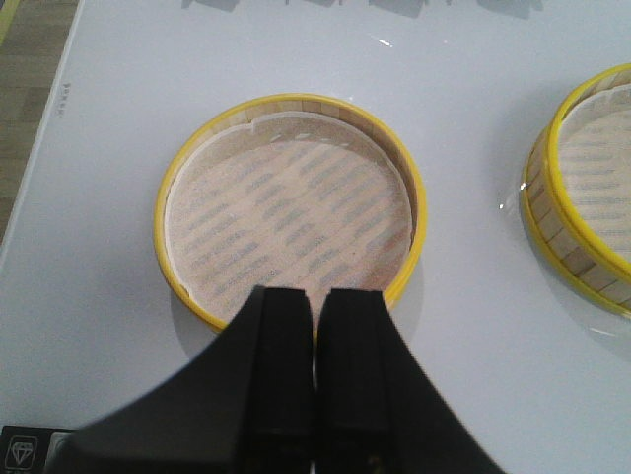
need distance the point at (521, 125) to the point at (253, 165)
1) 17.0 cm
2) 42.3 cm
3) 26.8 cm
3
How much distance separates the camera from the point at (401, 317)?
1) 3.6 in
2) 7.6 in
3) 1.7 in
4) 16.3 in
4
